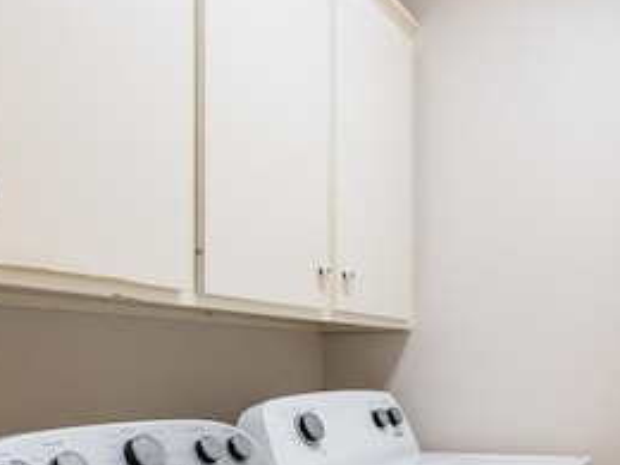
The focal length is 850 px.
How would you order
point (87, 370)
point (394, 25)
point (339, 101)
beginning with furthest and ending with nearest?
point (394, 25) > point (339, 101) > point (87, 370)

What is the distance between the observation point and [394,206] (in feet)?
7.69

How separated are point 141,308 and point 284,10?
664mm

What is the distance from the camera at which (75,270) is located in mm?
1225

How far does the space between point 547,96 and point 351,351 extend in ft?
3.13

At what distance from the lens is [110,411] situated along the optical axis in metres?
1.74

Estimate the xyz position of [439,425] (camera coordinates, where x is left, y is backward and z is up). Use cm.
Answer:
(-38, -245, -57)

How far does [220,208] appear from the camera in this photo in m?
1.54

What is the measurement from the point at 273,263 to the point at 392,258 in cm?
68

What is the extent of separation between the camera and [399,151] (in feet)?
7.86

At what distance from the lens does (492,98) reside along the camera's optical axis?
2.49 meters

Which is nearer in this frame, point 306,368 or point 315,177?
point 315,177

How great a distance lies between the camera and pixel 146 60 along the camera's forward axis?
4.56ft

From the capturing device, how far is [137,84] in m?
1.37

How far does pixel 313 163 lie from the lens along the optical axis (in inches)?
74.3

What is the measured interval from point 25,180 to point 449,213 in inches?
61.4

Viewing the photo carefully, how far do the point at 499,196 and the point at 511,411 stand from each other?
0.62 m

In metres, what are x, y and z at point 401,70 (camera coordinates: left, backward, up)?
(-0.27, -2.44, 0.45)

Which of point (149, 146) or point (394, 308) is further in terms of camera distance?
point (394, 308)

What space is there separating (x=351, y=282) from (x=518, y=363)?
2.08 ft

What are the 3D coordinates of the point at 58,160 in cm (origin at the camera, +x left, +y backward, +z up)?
(33, -120, 9)

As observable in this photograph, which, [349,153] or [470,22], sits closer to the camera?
[349,153]

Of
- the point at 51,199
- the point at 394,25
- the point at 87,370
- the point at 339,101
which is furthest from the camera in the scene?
the point at 394,25
